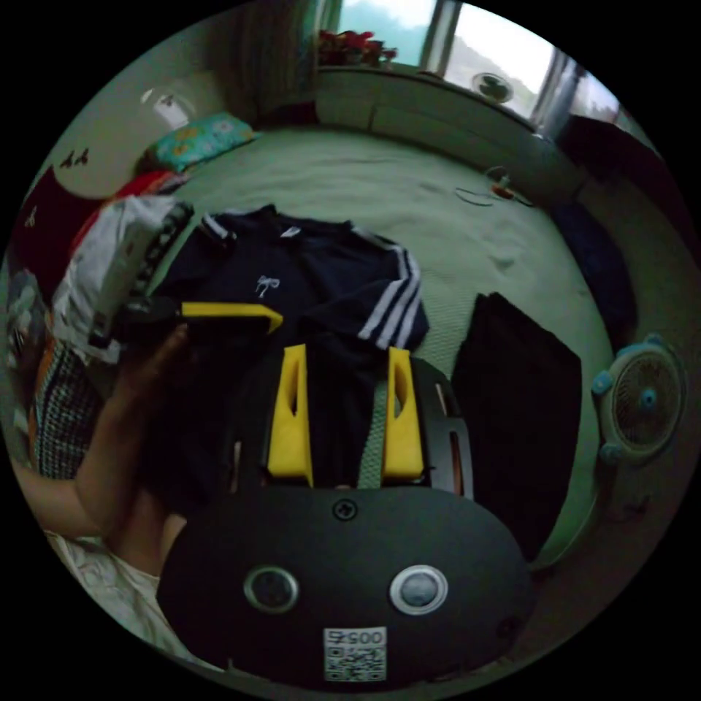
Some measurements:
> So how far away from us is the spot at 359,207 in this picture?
About 41.7 cm.
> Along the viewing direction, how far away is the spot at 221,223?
Its depth is about 34.6 cm.
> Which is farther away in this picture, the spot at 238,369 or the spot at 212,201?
My answer is the spot at 212,201.
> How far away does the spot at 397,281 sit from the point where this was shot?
The spot at 397,281 sits about 28.7 cm away.
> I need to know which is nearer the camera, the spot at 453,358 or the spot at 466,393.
It's the spot at 466,393.
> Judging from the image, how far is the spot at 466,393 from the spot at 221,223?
57.8 cm
